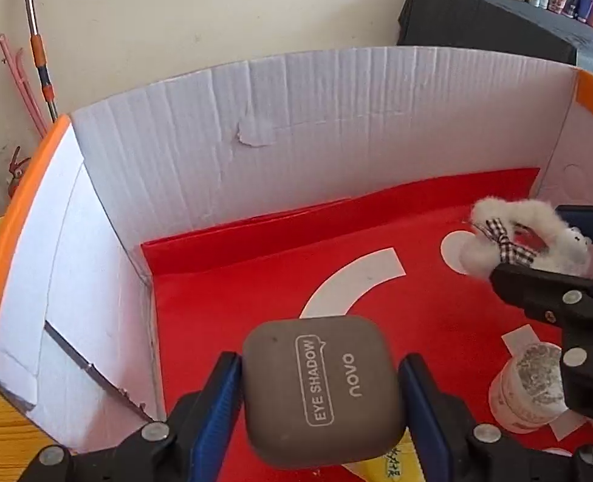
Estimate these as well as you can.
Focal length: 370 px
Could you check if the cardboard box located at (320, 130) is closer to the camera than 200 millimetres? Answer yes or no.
Yes
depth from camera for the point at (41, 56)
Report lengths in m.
Roughly 0.776 metres.
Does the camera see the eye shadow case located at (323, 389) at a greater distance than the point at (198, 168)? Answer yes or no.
No
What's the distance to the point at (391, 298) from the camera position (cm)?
Roughly 18.7 centimetres from the viewpoint.
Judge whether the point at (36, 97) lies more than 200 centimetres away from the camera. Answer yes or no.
No
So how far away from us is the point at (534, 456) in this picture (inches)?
About 2.4 inches from the camera.
